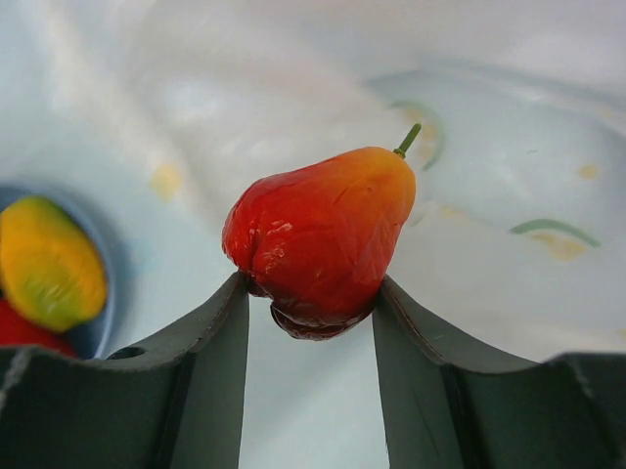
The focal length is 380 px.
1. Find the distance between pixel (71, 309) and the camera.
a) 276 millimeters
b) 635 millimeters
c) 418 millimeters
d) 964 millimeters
a
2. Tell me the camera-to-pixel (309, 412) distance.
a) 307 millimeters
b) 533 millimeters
a
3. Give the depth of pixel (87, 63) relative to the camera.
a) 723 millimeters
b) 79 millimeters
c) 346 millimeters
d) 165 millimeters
c
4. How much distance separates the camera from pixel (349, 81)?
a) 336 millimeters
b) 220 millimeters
a
